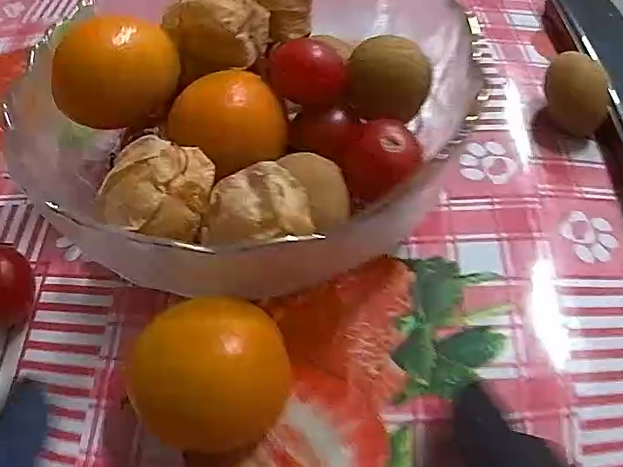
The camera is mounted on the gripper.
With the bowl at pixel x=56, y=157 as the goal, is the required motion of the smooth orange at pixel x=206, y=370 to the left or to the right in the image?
Left

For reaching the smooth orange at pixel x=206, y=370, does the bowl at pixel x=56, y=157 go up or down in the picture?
Down

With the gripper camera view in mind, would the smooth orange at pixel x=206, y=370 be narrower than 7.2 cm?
Yes

